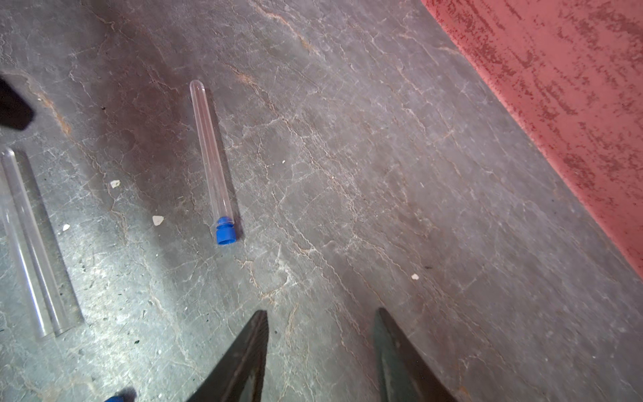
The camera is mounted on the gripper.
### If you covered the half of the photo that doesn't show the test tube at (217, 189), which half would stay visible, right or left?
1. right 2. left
2

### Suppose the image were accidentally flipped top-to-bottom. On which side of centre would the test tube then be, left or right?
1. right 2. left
2

